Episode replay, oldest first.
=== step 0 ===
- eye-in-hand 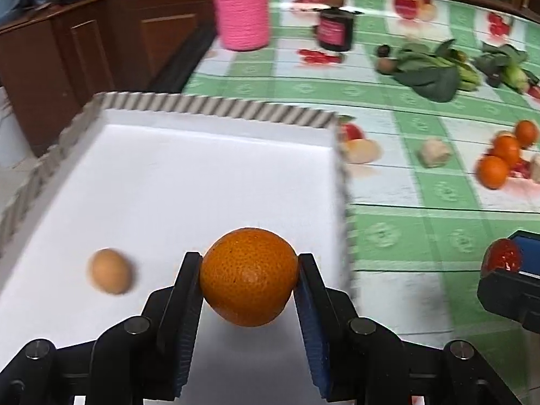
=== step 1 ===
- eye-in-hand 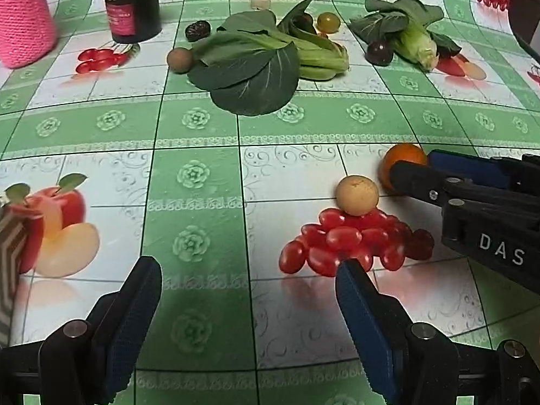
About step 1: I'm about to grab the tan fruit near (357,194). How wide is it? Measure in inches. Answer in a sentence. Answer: I'd put it at 1.0 inches.
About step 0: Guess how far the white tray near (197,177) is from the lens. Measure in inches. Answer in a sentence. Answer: The camera is 10.3 inches from the white tray near (197,177).
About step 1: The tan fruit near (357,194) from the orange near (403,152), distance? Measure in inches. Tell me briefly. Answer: Straight line: 1.7 inches.
